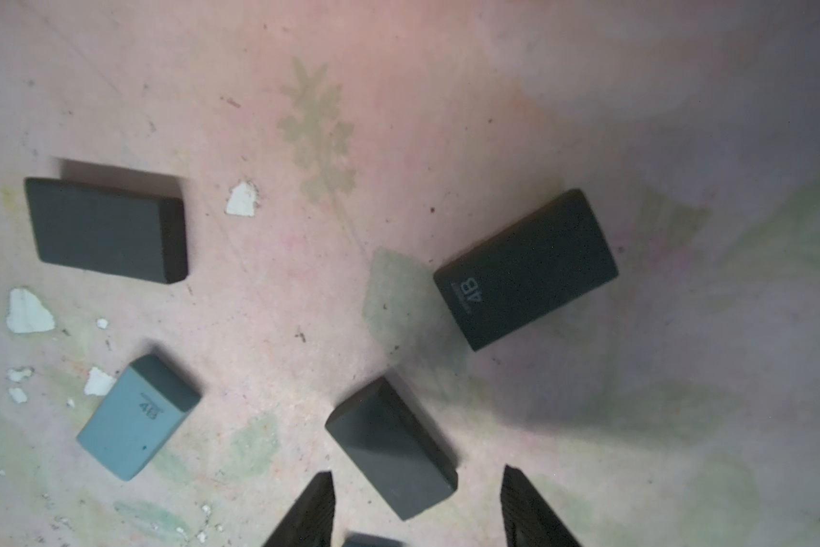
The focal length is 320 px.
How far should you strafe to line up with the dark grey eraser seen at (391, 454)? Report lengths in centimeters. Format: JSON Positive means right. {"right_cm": -0.7}
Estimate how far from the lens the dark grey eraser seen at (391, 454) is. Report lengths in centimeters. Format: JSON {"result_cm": 10.9}
